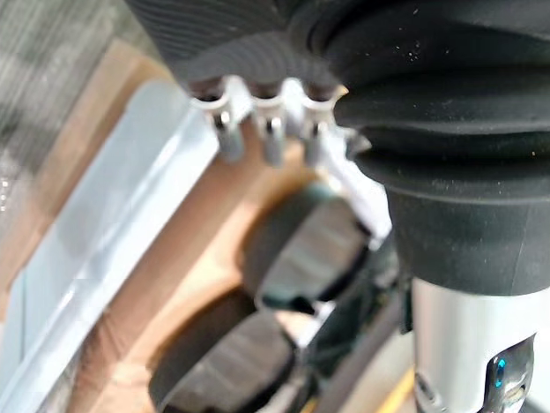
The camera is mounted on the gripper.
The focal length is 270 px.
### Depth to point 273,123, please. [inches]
5.6 in

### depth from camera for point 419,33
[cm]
5.1 cm

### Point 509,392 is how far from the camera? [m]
0.084 m

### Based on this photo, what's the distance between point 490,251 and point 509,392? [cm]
5.8 cm

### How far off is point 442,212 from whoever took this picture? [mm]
66 mm

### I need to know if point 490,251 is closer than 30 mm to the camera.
no

